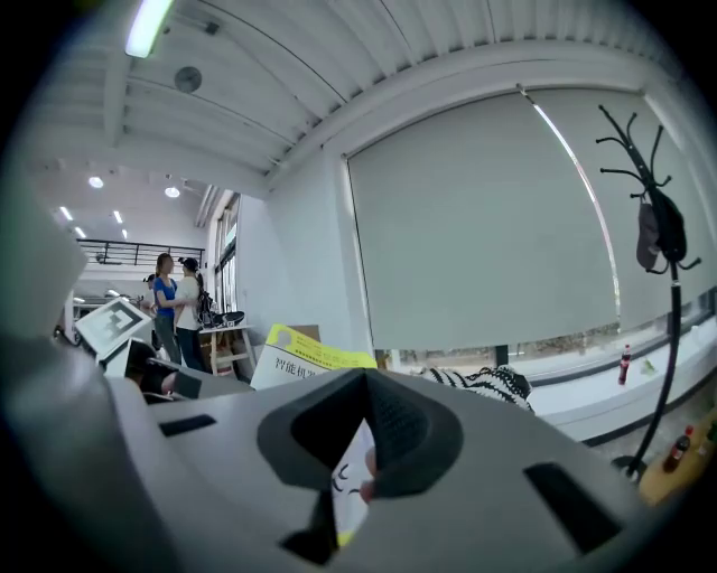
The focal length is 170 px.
<question>How far is the surface at (242, 208) from me, looking through this camera, in feet? Roughly is fine. Say it as you would aloud.</question>
<answer>Eight feet.</answer>
<question>From the surface at (251, 276), how far is the surface at (242, 208), in feet? Roughly is fine. Say it as you would aloud.</question>
<answer>Five feet.</answer>
<question>please estimate depth for the surface at (251, 276)
Report lengths in feet. Roughly is fine. Say it as you would aloud.</question>
<answer>Seven feet.</answer>
<question>Looking at this photo, is the surface at (266, 245) farther from the camera than the surface at (298, 327)?</question>
<answer>Yes.</answer>
<question>Depth to the surface at (378, 318), please. Report lengths in feet. Roughly is fine. Say it as you would aloud.</question>
<answer>Four feet.</answer>
<question>I want to know how far the surface at (357, 338) is from the camera. Report lengths in feet. Roughly is fine. Say it as you would aloud.</question>
<answer>Four feet.</answer>
<question>Taking 5 feet as the threshold, is the surface at (492, 150) beyond it from the camera?</question>
<answer>No.</answer>
